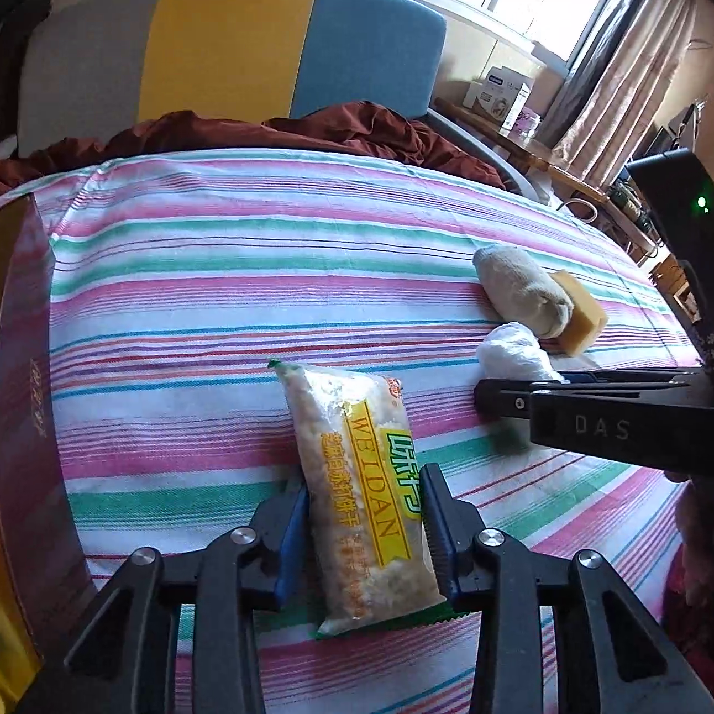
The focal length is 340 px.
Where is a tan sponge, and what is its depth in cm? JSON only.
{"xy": [588, 321], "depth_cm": 21.6}
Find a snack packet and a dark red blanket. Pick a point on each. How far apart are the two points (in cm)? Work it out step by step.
Snack packet: pixel (351, 423), depth: about 11.5 cm
Dark red blanket: pixel (357, 129), depth: about 41.3 cm
Difference across the image: about 40.0 cm
Depth difference = 41.3 - 11.5 = 29.8 cm
Total distance = sqrt(difference across the image^2 + depth difference^2) = sqrt(40.0^2 + 29.8^2) = 49.9 cm
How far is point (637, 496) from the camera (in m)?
0.177
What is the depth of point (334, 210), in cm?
24.8
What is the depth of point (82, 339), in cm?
12.8
